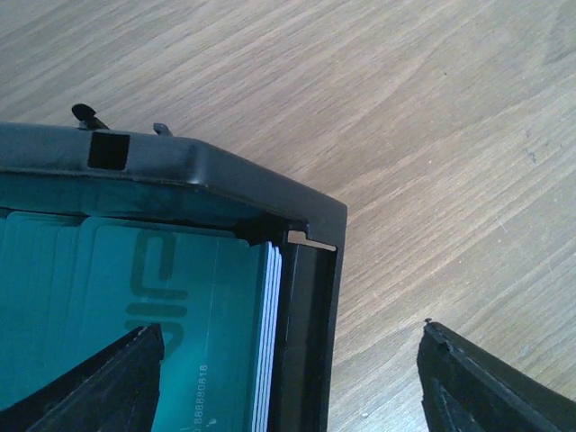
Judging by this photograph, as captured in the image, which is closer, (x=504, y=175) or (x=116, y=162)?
(x=116, y=162)

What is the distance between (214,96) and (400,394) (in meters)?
0.143

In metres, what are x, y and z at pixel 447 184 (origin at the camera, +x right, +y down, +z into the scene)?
(0.069, -0.015, 0.150)

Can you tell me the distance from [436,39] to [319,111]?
64mm

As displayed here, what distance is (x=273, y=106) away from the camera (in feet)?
0.490

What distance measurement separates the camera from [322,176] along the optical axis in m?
0.147

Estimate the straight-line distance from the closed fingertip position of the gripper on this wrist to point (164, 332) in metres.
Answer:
0.043

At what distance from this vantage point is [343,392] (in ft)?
0.454

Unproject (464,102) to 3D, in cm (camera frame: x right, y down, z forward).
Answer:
(7.8, -5.2, 15.4)

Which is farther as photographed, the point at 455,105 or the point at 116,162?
the point at 455,105

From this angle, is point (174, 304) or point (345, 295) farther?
point (345, 295)

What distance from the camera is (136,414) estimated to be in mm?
83

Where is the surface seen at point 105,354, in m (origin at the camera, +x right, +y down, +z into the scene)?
(-0.039, 0.029, 0.076)

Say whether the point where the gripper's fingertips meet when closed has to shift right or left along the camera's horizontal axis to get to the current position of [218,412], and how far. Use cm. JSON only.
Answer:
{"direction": "left", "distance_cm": 2.3}

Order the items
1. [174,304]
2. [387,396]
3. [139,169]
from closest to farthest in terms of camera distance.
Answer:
[139,169]
[174,304]
[387,396]

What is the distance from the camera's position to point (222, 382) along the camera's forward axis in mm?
113

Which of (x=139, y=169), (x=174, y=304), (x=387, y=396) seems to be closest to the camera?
(x=139, y=169)

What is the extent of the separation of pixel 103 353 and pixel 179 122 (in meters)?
0.099

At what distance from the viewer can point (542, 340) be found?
145 mm

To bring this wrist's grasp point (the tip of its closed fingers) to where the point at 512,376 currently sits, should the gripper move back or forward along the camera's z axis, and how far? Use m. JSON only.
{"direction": "back", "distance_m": 0.033}

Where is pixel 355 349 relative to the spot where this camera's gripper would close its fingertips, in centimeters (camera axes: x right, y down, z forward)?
(2.6, 1.8, 4.5)

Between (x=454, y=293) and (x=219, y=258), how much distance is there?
0.098m

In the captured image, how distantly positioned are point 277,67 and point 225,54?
0.023 metres

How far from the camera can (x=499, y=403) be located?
0.061 metres

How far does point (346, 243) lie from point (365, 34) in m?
0.093

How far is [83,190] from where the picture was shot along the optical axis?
0.070m

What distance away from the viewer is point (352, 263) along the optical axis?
144 millimetres
